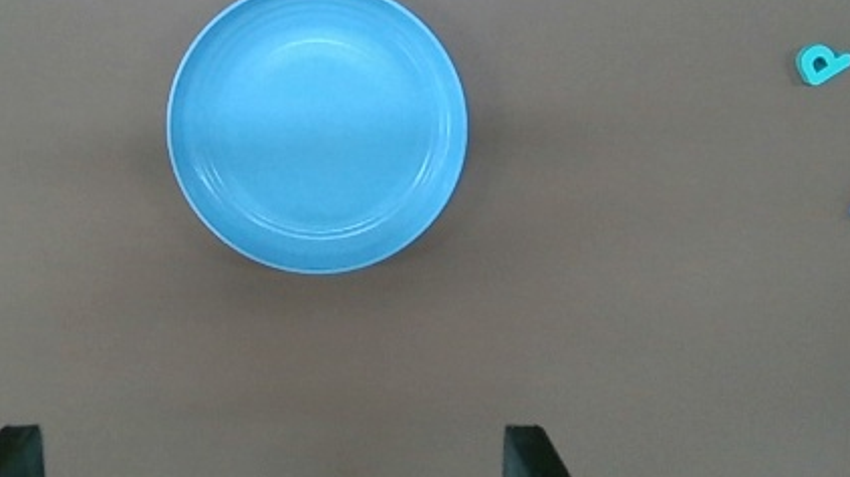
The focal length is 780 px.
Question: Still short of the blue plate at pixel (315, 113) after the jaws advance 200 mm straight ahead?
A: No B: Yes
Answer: B

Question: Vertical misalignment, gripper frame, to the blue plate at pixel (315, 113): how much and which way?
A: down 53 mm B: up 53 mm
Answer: B

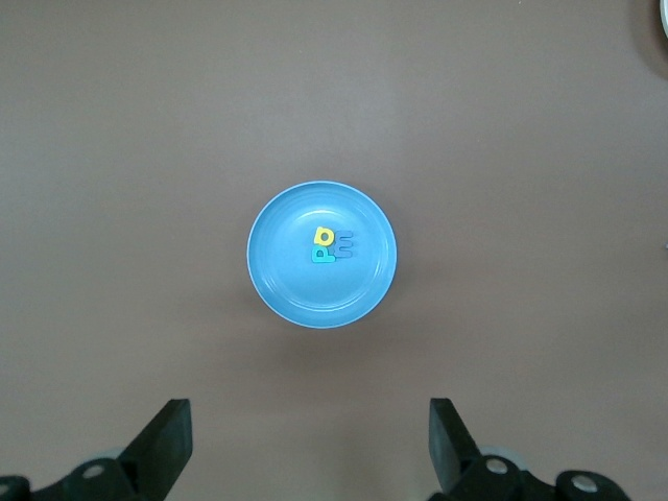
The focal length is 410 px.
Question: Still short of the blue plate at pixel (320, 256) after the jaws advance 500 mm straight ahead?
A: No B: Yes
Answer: A

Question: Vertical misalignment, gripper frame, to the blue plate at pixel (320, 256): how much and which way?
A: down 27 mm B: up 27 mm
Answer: B

